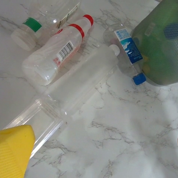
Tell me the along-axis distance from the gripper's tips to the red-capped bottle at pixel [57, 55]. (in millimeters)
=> 182 millimeters.
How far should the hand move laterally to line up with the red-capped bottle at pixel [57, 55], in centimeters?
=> 8.9 centimeters to the left.
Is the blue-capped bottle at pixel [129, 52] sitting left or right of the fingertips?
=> Right.
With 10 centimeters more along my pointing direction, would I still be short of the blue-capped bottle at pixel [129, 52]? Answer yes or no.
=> Yes.
